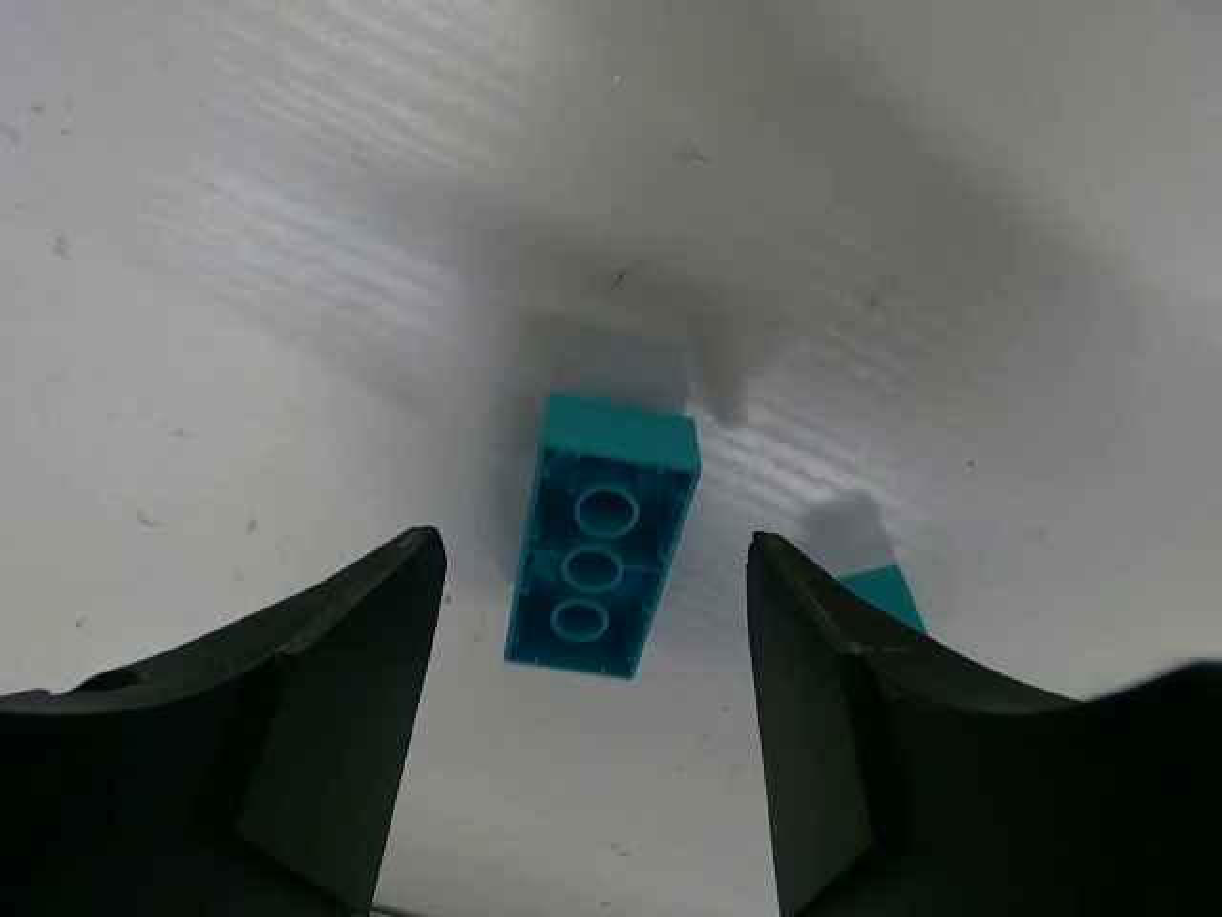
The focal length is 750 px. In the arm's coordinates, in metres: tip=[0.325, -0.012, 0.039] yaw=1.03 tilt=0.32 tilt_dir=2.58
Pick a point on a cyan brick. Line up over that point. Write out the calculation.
Cyan brick: at (602, 535)
Spot straight below the gripper: (581, 532)
Error right in the image ≈ 0.004 m
Error up in the image ≈ 0.000 m
Image right, in the arm's axes = (cos(yaw), sin(yaw)) = (cos(1.03), sin(1.03)) = (0.515, 0.857)
Image up, in the arm's axes = (-sin(yaw), cos(yaw)) = (-0.857, 0.515)
Move = error right · image right + error up · image up = 0.004 · (0.515, 0.857) + 0.000 · (-0.857, 0.515) = (0.002, 0.003) m
New position = tip + move = (0.325, -0.012) + (0.002, 0.003) = (0.327, -0.009) m
Distance to move = √(0.002² + 0.003²) = 0.004 m
Already lined up (within 0.02 m)? 0.004 < 0.02, so yes
